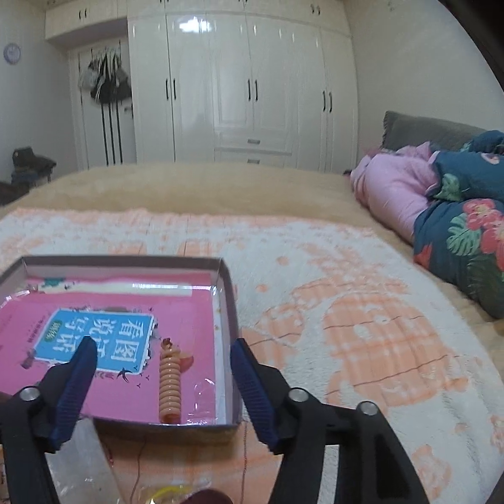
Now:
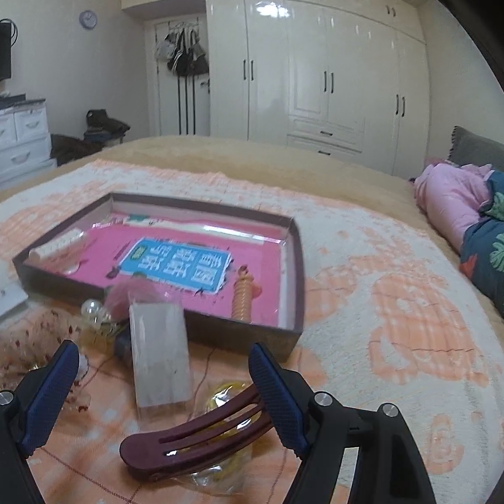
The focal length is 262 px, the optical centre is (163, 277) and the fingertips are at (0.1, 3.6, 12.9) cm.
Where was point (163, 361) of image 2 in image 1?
[83, 482]
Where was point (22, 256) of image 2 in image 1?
out of view
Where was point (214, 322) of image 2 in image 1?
[137, 427]
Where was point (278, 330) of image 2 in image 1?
[211, 428]
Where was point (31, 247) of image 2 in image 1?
out of view
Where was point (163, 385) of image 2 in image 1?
[90, 503]
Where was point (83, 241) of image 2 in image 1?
out of view
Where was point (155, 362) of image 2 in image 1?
[74, 485]
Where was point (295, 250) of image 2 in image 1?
[227, 300]
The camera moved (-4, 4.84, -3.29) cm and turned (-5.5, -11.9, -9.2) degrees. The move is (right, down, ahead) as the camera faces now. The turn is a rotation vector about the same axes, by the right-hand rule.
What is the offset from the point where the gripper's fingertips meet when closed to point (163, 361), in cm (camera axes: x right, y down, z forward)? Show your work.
Same point in image 1: (83, 482)
Lens distortion: too large to triangulate
Estimated depth ≈ 16.8 cm
Right of the camera = (x - centre x) · depth / focal length = (163 - 163) · 16.8 / 262 = 0.0 cm
Down from the camera = (y - centre y) · depth / focal length = (361 - 277) · 16.8 / 262 = 5.4 cm
From the fingertips = (right, down, depth) - fingertips = (0.0, 5.4, 16.8) - (0.1, 3.6, 12.9) = (-0.1, 1.8, 3.9) cm
Between the fingers? no
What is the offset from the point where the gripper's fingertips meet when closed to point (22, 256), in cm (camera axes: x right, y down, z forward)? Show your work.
Same point in image 1: out of view, so can't triangulate
Estimated depth ≈ 27.9 cm
Right of the camera ≈ -16.9 cm
Down from the camera ≈ -2.6 cm
From the fingertips = (right, down, depth) - fingertips = (-16.9, -2.6, 27.9) - (0.1, 3.6, 12.9) = (-17.0, -6.2, 15.0) cm
Between the fingers? no
